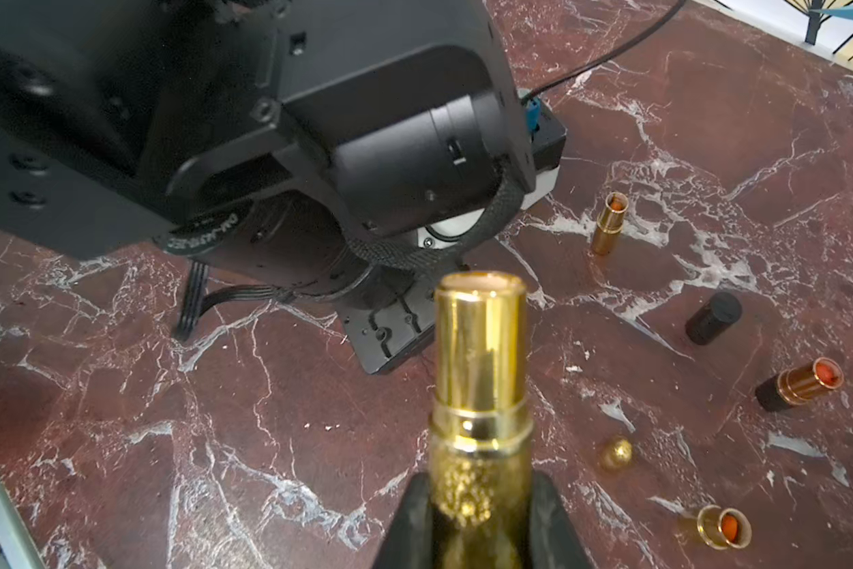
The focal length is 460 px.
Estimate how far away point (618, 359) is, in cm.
33.3
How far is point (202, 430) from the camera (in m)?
0.325
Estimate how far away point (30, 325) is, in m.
0.369
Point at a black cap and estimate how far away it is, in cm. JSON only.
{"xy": [716, 315], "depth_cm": 29.8}
